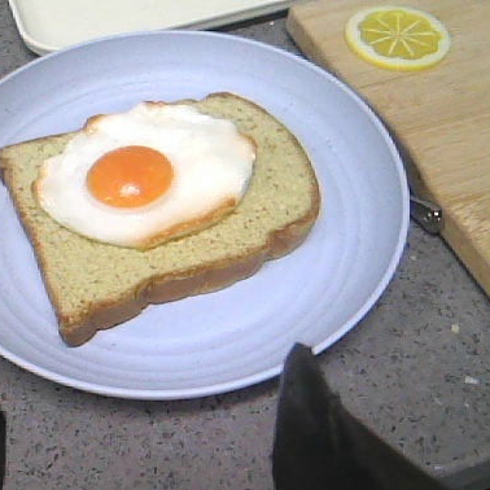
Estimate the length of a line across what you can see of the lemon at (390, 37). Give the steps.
True size ≈ 5.8 cm
Endpoints: (345, 37), (449, 37)
Apparent size = 449 - 345 = 104 px
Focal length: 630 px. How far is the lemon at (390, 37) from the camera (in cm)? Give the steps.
Depth = focal length · true size / apparent size = 630 · 5.8 / 104 = 35.1 cm
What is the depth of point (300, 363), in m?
0.113
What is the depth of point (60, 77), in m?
0.357
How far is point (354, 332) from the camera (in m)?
0.284
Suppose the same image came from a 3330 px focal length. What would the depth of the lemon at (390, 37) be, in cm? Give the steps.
Depth = focal length · true size / apparent size = 3330 · 5.8 / 104 = 185.7 cm
